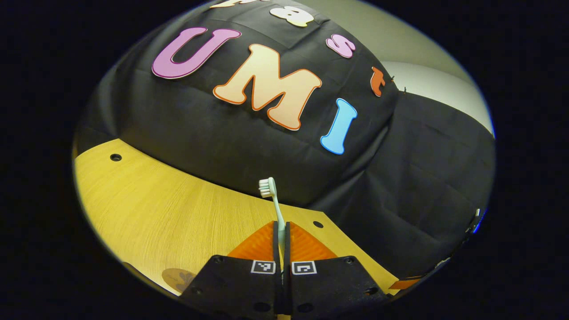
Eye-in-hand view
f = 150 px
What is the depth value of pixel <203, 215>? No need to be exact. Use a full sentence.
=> From the lens, pixel <203, 215> is about 0.31 m away.
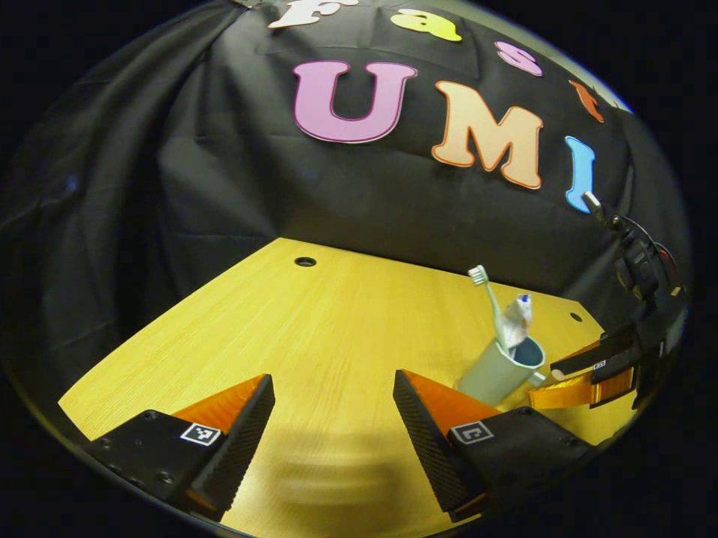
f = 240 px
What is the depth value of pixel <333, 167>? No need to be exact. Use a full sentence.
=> From the lens, pixel <333, 167> is about 0.56 m away.
